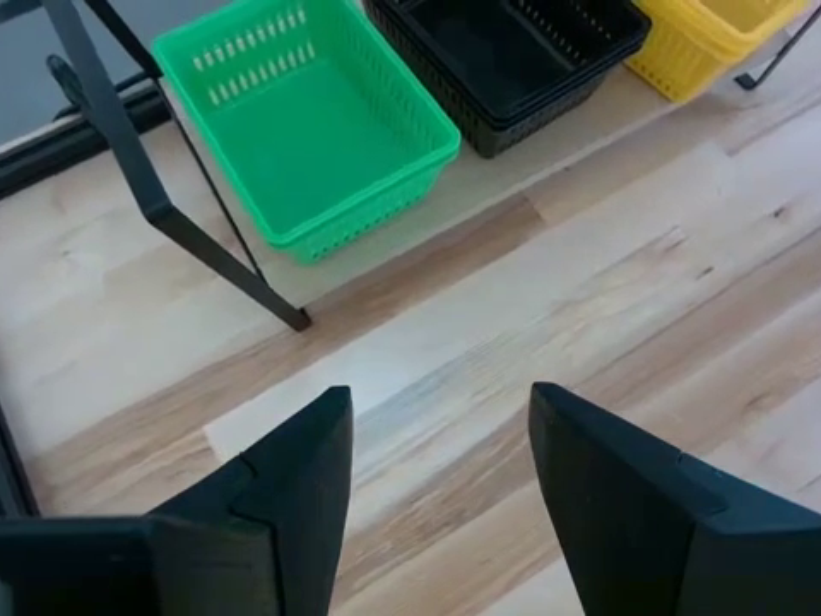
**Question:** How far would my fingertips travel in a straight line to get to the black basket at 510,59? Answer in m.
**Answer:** around 0.34 metres

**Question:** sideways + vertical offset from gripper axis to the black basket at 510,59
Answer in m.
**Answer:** right 0.07 metres, up 0.09 metres

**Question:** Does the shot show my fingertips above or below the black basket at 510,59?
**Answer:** below

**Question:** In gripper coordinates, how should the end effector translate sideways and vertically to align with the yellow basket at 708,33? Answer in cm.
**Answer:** right 17 centimetres, up 10 centimetres

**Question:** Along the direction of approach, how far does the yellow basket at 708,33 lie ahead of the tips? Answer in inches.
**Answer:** around 10 inches

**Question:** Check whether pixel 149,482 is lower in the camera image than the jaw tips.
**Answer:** yes

